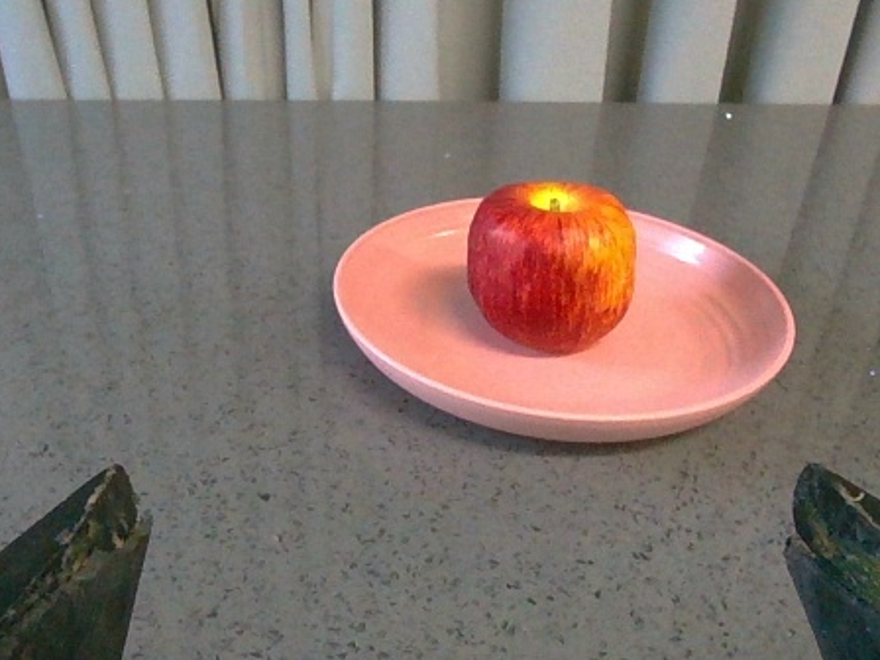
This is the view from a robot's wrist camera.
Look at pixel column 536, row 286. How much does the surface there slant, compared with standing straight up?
2°.

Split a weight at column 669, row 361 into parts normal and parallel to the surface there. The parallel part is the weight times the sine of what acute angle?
6°.

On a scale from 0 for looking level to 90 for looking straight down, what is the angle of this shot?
31°.

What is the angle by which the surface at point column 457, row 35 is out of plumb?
3°.

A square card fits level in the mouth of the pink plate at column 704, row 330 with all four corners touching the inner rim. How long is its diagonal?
18 centimeters.

